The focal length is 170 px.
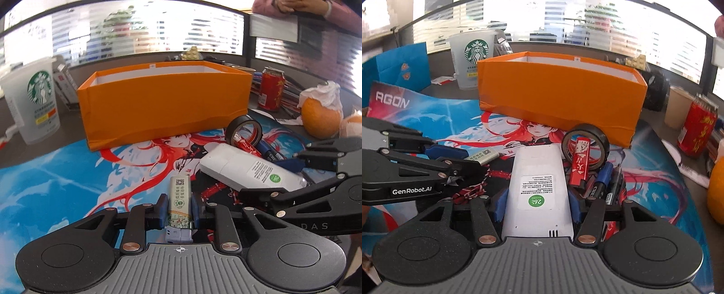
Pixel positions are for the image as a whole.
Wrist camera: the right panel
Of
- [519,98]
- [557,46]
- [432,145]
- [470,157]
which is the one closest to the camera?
[432,145]

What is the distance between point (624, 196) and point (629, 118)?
0.111 meters

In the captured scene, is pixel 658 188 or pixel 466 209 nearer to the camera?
pixel 466 209

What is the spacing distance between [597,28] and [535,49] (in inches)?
33.31

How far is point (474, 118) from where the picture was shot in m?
0.305

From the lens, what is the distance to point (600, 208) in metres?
0.080

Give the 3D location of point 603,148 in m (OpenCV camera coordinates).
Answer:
(0.072, -0.002, 0.172)

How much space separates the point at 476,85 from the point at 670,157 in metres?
0.515

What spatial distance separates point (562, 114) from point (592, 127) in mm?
81

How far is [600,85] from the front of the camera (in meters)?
0.205

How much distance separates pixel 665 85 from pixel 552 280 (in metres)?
0.524

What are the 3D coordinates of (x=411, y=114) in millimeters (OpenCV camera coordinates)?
(-311, -89, 331)

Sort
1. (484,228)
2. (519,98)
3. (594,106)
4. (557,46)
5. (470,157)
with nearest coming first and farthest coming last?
(484,228) < (470,157) < (594,106) < (519,98) < (557,46)

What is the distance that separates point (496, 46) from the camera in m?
0.441

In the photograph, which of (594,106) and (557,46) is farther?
(557,46)

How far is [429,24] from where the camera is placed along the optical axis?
0.600m

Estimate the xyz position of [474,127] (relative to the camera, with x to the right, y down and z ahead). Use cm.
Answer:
(-10.8, -4.0, 27.8)

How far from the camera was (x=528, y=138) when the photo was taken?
254 mm

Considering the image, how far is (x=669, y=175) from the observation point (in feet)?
0.625

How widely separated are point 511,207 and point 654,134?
0.316 m

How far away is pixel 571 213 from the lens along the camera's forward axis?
0.103m

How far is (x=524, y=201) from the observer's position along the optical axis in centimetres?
11.3

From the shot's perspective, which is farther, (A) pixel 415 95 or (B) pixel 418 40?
(B) pixel 418 40
